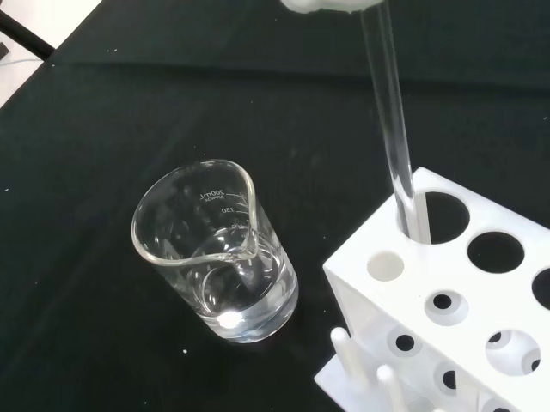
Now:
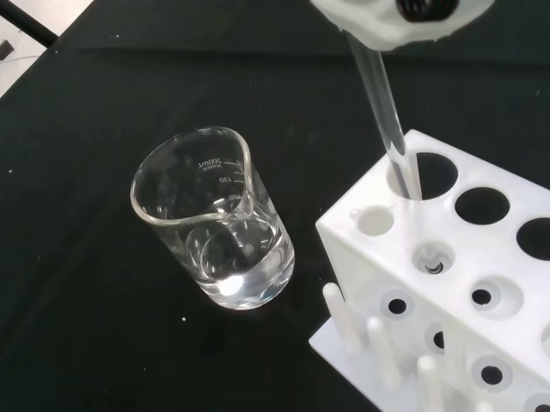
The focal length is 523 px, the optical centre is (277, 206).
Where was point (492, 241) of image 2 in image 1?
[507, 291]
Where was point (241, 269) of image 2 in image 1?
[244, 303]
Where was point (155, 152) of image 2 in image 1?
[155, 185]
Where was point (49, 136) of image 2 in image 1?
[46, 153]
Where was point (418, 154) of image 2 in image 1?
[427, 194]
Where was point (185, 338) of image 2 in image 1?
[186, 372]
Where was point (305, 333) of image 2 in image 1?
[310, 368]
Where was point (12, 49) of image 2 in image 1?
[7, 51]
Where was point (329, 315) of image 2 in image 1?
[334, 352]
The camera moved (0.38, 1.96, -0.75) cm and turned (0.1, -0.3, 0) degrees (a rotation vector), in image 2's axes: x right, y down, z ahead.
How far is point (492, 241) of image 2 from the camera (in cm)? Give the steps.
Match in image 1: (507, 291)
Lens distortion: small
Without the rotation = (507, 291) rotated by (-0.1, 0.3, 0) degrees = (510, 292)
Disparity in y = 292 − 241 = 51 px
Pixels from centre = 292 − 206 = 86 px
Depth = (focal length × move down − pixels from centre × move ahead) ÷ disparity = (523 × 1.96 − 86 × (-0.75)) ÷ 51 = (1025.08 − (-64.5)) ÷ 51 = 1089.58 ÷ 51 = 21.4 cm
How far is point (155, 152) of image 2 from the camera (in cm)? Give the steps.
Match in image 1: (155, 185)
Lens distortion: small
Without the rotation = (155, 185) rotated by (-0.1, 0.3, 0) degrees = (158, 186)
Disparity in y = 186 − 152 = 34 px
Pixels from centre = 186 − 206 = -20 px
Depth = (focal length × move down − pixels from centre × move ahead) ÷ disparity = (523 × 1.96 − (-20) × (-0.75)) ÷ 34 = (1025.08 − 15) ÷ 34 = 1010.08 ÷ 34 = 29.7 cm
